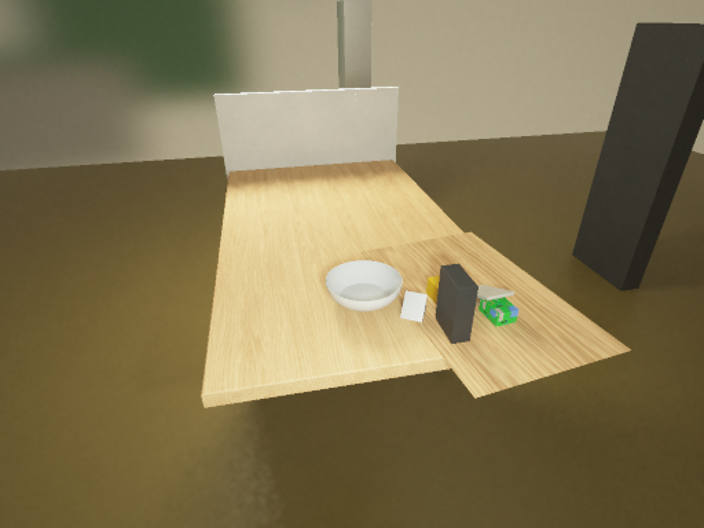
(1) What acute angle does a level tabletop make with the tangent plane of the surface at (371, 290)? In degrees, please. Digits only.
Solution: 2
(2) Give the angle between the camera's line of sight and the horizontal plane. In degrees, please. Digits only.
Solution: 30
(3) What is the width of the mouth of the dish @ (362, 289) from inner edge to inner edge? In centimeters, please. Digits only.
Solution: 14
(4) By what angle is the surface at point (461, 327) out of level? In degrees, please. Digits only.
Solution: 90
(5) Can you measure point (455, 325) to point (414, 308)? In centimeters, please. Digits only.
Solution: 10
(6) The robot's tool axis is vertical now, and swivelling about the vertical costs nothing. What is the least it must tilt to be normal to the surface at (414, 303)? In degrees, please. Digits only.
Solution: 51
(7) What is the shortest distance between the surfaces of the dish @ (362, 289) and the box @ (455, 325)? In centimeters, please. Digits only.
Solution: 7
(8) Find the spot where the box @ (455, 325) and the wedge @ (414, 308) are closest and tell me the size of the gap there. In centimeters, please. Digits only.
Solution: 2
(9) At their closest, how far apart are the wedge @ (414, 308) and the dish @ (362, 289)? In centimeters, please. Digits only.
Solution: 1
